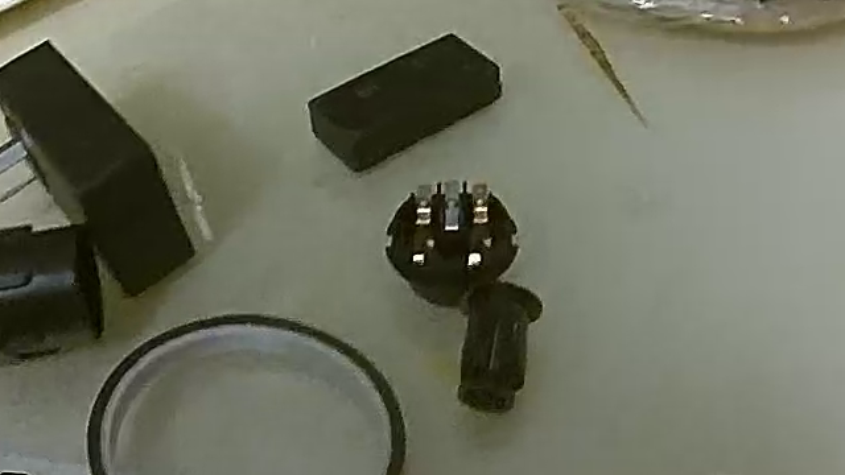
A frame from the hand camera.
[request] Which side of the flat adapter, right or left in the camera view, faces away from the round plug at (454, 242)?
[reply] Left.
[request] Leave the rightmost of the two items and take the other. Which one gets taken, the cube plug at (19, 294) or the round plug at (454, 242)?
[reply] The cube plug.
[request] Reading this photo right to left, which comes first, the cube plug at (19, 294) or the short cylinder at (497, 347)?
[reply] The short cylinder.
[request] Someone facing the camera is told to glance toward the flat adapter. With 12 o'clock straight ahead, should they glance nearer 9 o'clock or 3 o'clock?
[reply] 3 o'clock.
